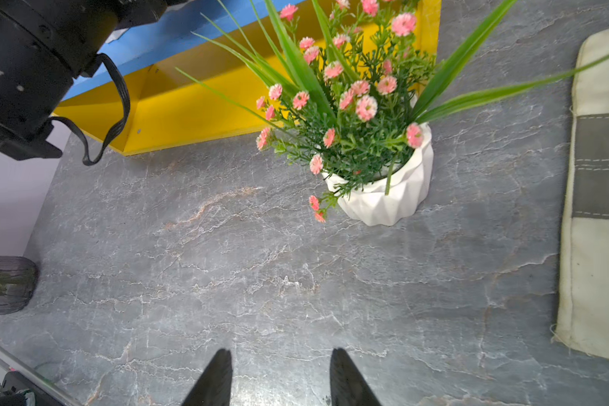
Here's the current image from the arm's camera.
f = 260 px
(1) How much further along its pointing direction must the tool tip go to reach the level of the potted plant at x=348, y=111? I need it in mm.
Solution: 81 mm
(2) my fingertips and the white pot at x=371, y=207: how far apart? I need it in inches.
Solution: 5.7 in
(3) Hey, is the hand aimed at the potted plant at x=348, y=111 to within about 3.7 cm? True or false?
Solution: False
